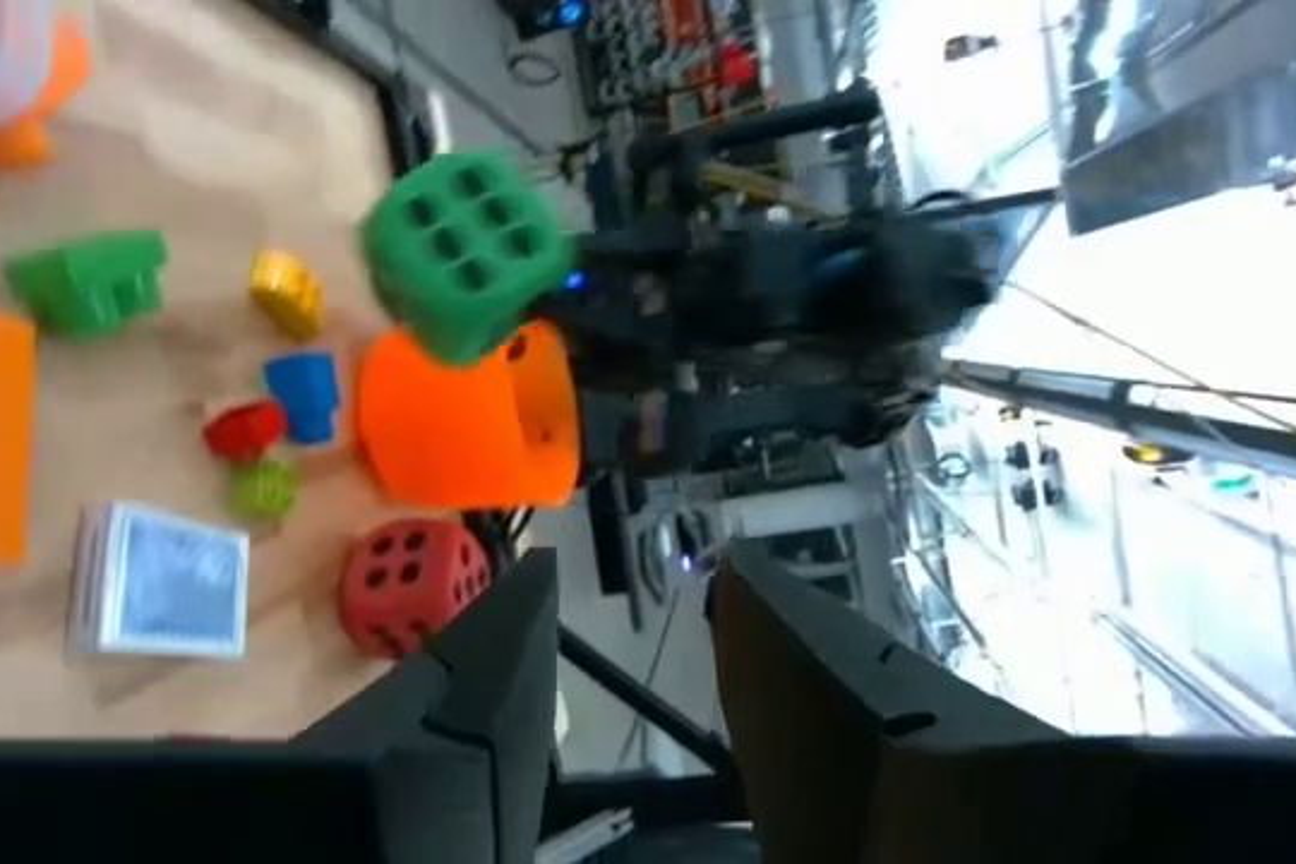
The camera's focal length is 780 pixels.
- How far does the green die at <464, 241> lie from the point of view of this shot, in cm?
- 35.6 cm
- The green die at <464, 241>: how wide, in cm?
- 8.9 cm
